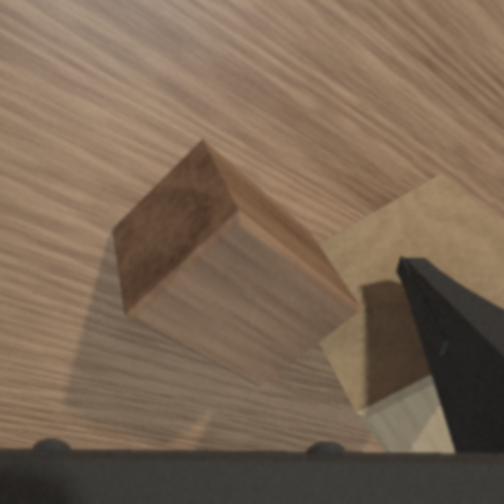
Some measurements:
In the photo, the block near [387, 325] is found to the right of the gripper.
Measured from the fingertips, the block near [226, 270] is 2 cm away.
